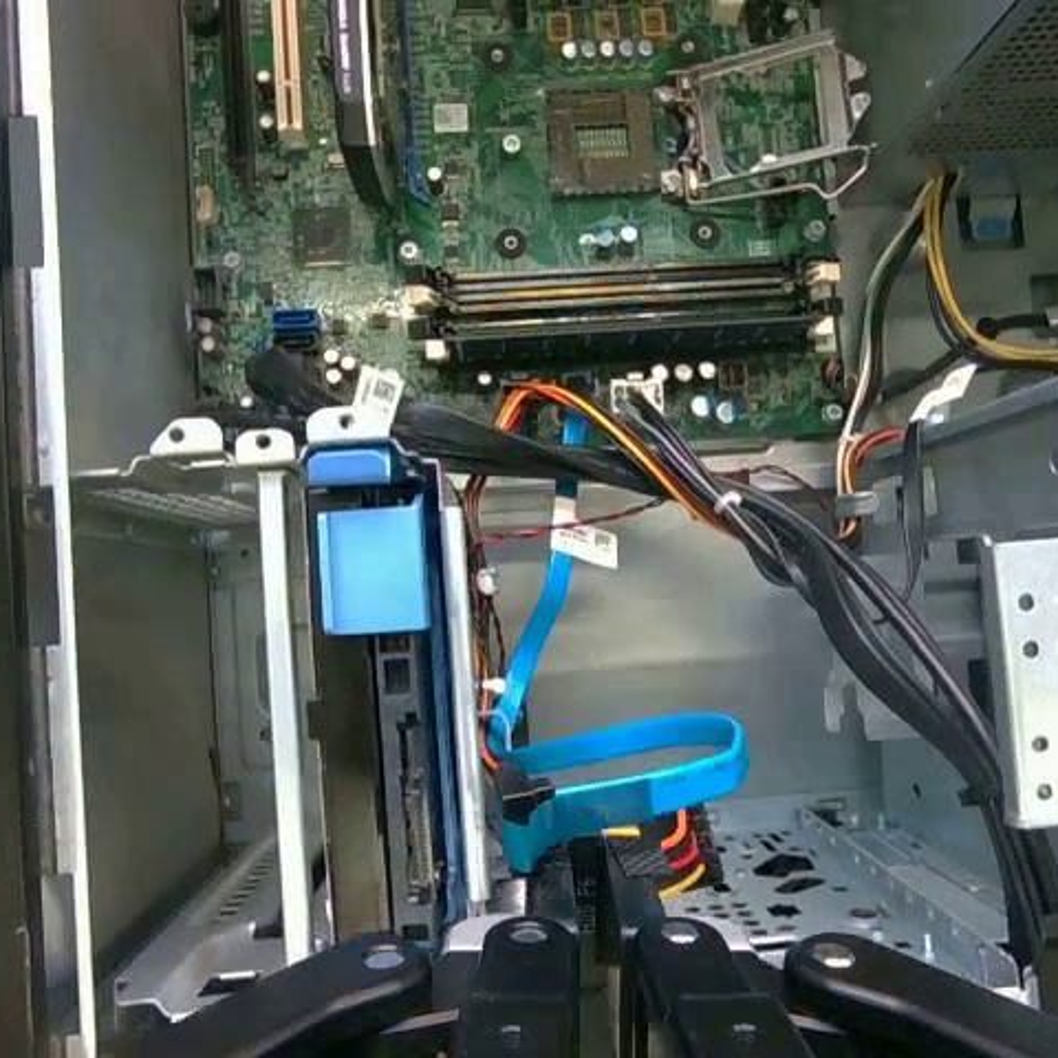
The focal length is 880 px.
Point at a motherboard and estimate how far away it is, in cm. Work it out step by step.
Position in the image: (452, 197)
Endpoints: (195, 223), (832, 223)
Span in pixels = 832 − 195 = 637 px
Actual span ≈ 24.3 cm
Depth = focal length × actual span ÷ span in pixels = 880 × 24.3 ÷ 637 = 33.6 cm
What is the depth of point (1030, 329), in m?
0.348
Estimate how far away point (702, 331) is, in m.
0.308
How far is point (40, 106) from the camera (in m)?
0.177
